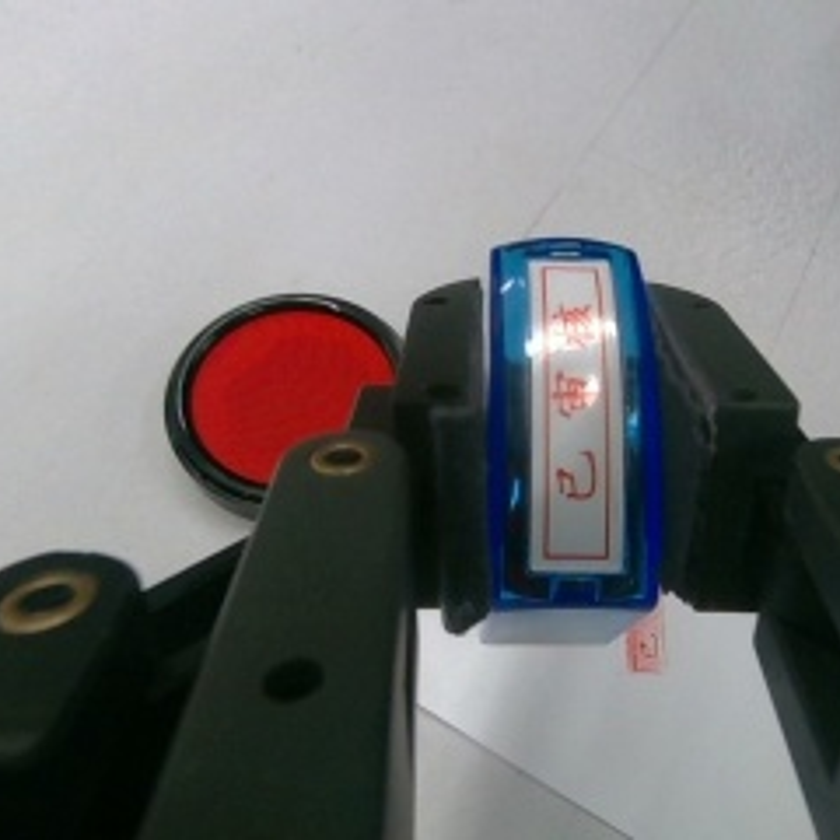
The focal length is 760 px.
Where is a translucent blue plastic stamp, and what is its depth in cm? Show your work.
Location: (572, 351)
Edge pixels: (490, 438), (658, 440)
Span in the image = √((658 - 490)² + (440 - 438)²) = 168 px
Real span ≈ 2.0 cm
Depth = focal length · real span / span in the image = 760 · 2.0 / 168 = 9.0 cm
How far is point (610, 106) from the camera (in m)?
0.300
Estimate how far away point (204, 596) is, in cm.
7.4
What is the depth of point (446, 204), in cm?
26.5
